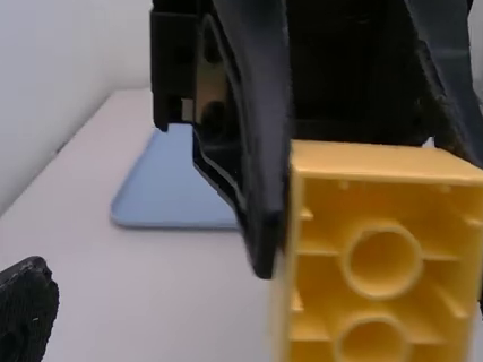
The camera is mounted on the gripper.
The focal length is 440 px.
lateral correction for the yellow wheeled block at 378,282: Right
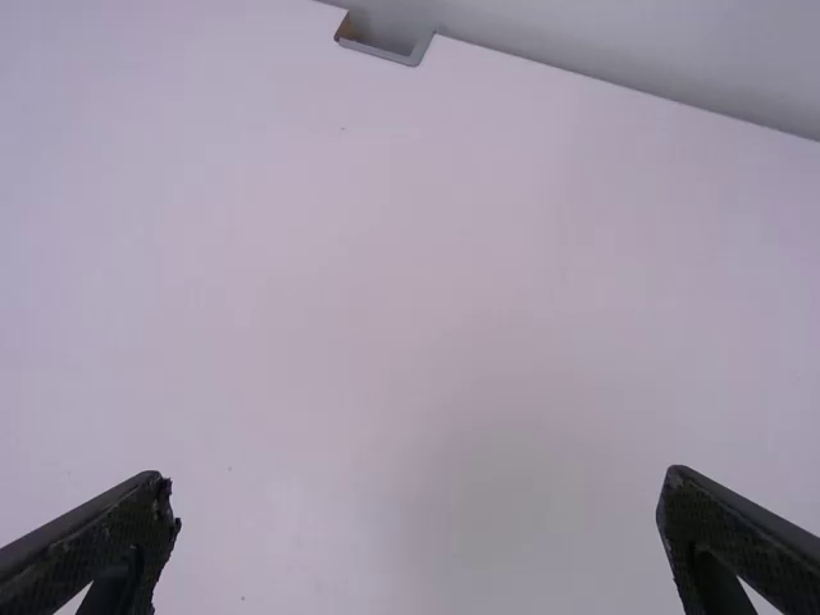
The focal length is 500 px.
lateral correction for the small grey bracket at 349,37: Left
